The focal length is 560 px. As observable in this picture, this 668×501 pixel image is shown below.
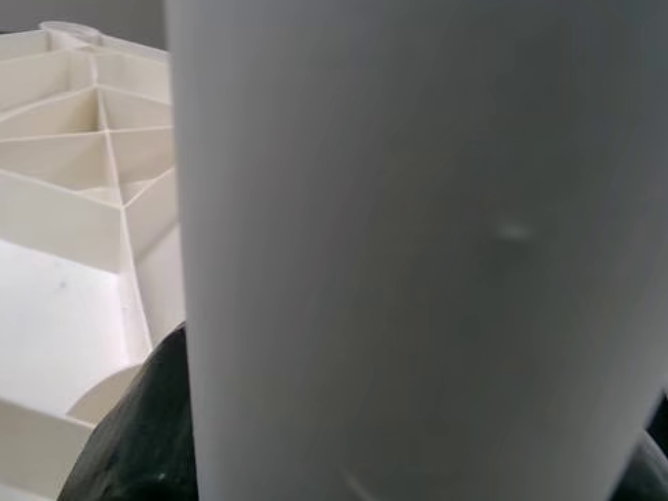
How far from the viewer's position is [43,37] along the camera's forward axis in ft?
1.412

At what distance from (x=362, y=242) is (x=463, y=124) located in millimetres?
13

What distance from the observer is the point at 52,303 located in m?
0.208

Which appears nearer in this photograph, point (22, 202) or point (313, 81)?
point (313, 81)

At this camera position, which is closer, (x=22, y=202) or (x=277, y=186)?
(x=277, y=186)

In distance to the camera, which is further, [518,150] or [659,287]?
[659,287]

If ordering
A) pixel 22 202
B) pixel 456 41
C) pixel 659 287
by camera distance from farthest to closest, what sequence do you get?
pixel 22 202
pixel 659 287
pixel 456 41

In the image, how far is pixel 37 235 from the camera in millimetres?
232

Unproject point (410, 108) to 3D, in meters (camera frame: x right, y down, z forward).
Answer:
(0.006, -0.011, 0.045)

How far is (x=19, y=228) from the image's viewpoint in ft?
0.760

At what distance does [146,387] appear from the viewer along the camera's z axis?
0.064 m

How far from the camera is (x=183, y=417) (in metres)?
0.062

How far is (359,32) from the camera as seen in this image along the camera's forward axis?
0.044 meters

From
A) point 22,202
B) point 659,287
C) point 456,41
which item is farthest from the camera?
point 22,202

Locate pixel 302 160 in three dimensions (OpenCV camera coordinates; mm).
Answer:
(-3, -8, 48)

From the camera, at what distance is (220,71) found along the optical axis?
51 mm

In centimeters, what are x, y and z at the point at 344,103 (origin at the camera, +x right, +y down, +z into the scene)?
(0.1, -1.2, 4.6)

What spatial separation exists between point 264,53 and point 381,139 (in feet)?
0.041

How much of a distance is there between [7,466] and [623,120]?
0.152 meters

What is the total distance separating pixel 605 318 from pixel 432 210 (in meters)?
0.026

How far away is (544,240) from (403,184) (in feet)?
0.045

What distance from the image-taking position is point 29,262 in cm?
22.5
